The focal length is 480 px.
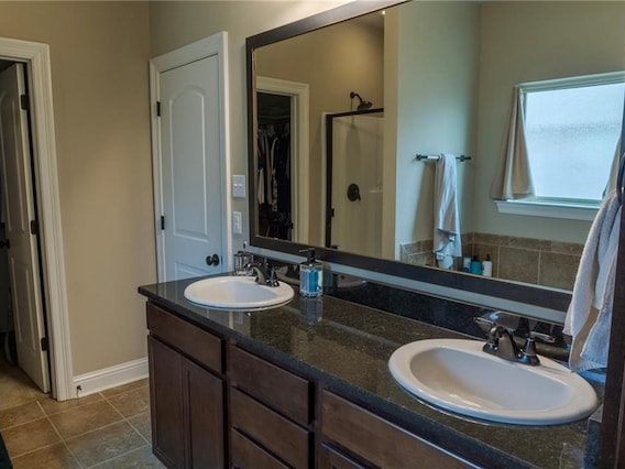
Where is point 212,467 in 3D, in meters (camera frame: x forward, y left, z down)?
(1.80, 0.37, 0.87)

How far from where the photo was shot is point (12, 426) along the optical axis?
262cm

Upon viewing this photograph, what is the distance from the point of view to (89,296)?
9.74ft

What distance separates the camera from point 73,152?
279 centimetres

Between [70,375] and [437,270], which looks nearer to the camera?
[437,270]

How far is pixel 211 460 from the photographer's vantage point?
180 centimetres

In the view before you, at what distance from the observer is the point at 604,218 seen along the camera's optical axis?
0.87m

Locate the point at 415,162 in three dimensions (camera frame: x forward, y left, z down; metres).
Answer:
(1.70, -0.37, -0.26)

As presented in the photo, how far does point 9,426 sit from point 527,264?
9.05 feet

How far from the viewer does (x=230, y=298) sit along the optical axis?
2218 mm

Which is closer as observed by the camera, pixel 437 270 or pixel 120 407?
pixel 437 270

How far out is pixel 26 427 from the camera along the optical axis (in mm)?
2614

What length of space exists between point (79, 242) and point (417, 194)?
84.2 inches

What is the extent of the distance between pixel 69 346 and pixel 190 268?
2.85 ft

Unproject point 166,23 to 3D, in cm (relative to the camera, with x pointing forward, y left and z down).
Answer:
(288, 87, -126)

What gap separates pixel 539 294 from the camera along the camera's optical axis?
136cm

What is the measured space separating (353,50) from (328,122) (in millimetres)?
319

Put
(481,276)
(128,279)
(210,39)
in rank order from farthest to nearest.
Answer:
(128,279)
(210,39)
(481,276)

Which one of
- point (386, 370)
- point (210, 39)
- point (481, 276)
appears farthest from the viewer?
point (210, 39)

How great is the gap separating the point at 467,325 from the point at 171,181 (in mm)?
2104

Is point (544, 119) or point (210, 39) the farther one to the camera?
point (210, 39)

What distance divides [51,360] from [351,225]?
215cm

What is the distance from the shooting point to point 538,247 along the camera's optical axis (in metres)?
1.41
